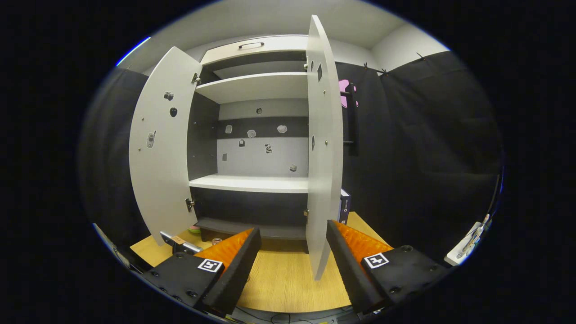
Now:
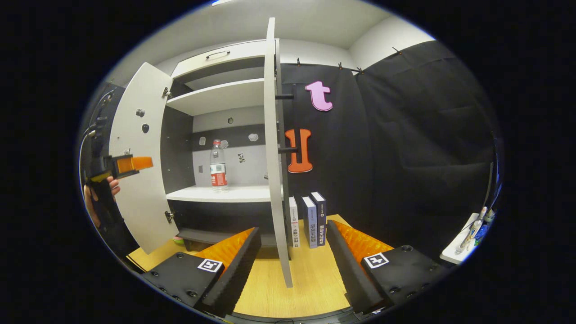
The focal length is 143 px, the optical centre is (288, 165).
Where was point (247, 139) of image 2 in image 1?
[276, 130]
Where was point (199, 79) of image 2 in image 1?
[229, 68]
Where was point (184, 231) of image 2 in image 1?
[203, 221]
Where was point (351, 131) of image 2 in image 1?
[375, 130]
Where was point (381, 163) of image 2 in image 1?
[400, 165]
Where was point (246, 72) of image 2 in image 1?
[280, 64]
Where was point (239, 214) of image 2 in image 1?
[259, 205]
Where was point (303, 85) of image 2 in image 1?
hidden
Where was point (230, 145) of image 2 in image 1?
[258, 135]
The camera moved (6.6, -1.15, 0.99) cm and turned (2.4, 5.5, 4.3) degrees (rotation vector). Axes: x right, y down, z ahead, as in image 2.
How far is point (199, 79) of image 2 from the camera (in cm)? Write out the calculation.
Match in image 1: (229, 68)
Lens distortion: too large to triangulate
Estimated depth ≈ 46.5 cm
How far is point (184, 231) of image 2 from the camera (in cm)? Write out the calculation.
Match in image 1: (203, 221)
Lens distortion: too large to triangulate
Estimated depth ≈ 47.5 cm
